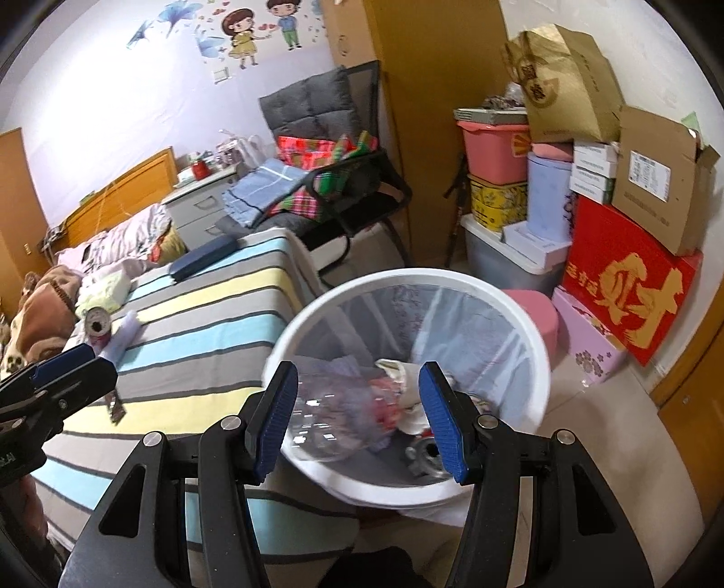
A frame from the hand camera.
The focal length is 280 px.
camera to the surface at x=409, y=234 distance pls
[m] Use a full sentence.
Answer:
From the viewpoint of this photo, the surface at x=409, y=234 is 1.021 m away.
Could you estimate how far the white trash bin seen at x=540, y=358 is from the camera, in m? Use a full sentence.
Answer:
From the viewpoint of this photo, the white trash bin seen at x=540, y=358 is 0.180 m away.
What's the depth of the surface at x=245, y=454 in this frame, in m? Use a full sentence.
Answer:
The camera is separated from the surface at x=245, y=454 by 0.066 m.
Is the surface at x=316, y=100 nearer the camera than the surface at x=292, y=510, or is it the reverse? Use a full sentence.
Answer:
Weighing the surface at x=316, y=100 against the surface at x=292, y=510 for camera distance, the nearer is the surface at x=292, y=510.
